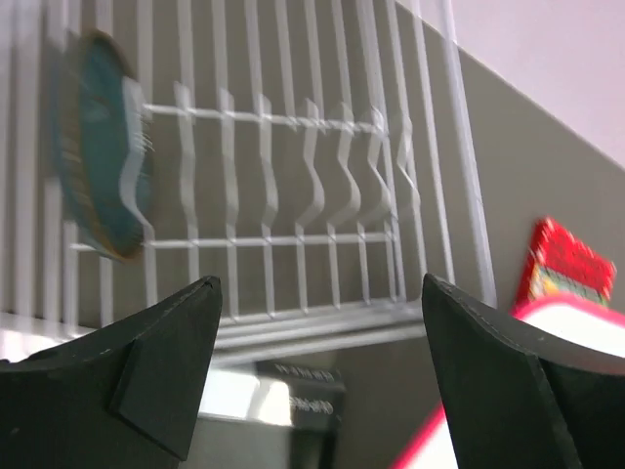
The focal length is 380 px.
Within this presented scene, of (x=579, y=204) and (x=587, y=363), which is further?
(x=579, y=204)

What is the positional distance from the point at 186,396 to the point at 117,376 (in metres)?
0.04

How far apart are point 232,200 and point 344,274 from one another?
125 mm

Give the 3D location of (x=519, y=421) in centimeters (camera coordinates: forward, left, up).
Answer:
(7.6, -4.0, -3.7)

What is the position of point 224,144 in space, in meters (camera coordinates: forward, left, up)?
(0.337, 0.083, 0.081)

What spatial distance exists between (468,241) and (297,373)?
0.816ft

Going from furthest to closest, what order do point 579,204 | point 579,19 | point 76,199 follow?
point 579,204, point 579,19, point 76,199

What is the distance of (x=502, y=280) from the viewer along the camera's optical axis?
453 millimetres

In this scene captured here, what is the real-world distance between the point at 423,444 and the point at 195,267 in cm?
20.9

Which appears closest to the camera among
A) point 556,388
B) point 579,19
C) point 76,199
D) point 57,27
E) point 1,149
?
point 556,388

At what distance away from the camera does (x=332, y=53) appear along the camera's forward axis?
1.308ft

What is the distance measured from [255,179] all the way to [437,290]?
24.6 centimetres

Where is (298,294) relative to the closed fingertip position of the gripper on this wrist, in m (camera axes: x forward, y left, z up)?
(0.196, 0.018, -0.035)

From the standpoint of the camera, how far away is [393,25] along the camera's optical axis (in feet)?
1.46

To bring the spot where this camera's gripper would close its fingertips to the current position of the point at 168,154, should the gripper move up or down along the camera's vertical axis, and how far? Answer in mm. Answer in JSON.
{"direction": "up", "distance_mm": 86}

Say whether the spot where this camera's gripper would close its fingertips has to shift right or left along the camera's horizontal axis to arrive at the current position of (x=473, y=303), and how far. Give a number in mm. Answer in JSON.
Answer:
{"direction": "right", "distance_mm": 44}

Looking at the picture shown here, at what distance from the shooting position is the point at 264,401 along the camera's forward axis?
307mm

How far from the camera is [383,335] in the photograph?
375 mm

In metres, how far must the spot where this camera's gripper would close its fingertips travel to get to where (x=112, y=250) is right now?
0.14

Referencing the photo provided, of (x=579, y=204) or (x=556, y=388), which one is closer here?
(x=556, y=388)

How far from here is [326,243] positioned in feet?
1.20

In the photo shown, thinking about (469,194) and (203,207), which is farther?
(469,194)

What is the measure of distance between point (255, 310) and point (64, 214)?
0.16m

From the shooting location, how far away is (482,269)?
44.2 cm

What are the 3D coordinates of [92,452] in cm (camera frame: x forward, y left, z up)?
(7.1, 4.3, -4.1)

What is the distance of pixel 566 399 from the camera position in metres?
0.06

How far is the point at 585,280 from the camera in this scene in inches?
19.10
